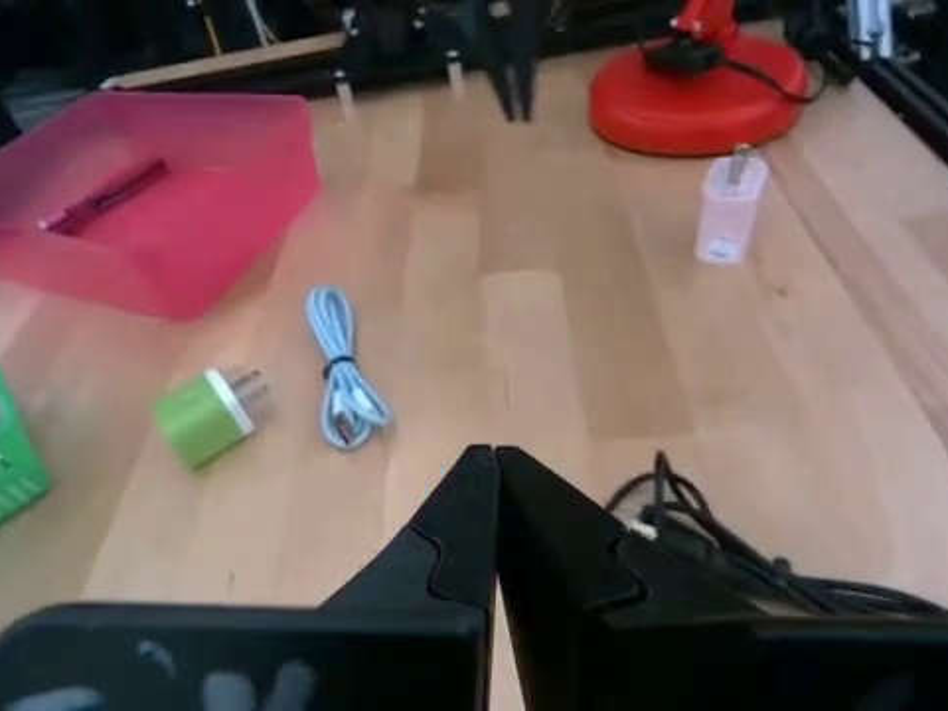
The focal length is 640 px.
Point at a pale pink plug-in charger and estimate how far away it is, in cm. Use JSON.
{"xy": [735, 180], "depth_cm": 33.5}
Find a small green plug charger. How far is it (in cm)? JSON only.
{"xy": [204, 421], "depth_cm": 31.5}
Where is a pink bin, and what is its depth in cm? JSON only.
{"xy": [208, 151], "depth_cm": 54.7}
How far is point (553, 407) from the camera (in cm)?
31.2
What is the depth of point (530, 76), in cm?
29.6
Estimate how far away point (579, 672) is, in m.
0.060
